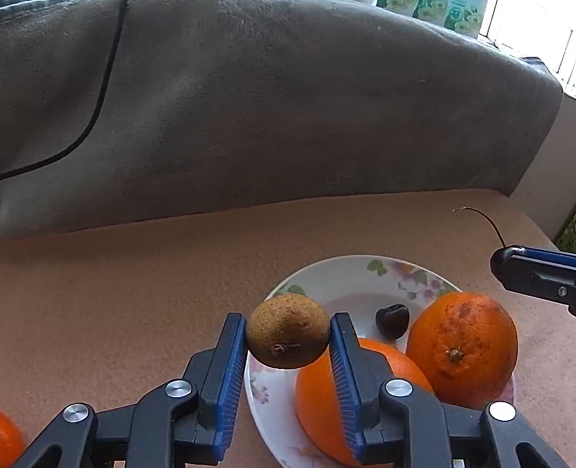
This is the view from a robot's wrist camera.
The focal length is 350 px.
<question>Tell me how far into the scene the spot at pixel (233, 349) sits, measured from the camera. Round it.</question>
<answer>approximately 10 cm</answer>
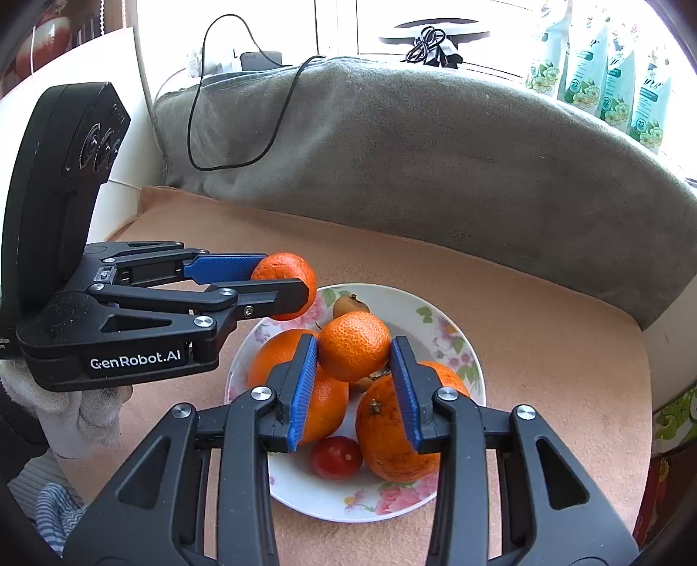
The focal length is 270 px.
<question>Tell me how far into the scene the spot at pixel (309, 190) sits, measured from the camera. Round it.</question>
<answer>approximately 27 cm</answer>
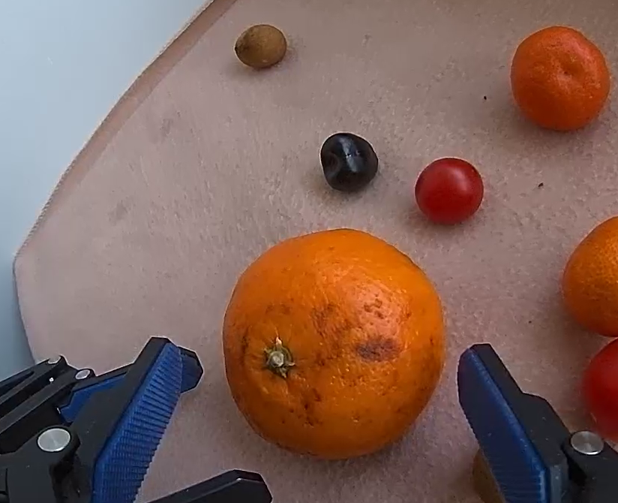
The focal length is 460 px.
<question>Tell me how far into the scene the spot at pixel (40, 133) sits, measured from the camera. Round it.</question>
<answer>approximately 29 cm</answer>
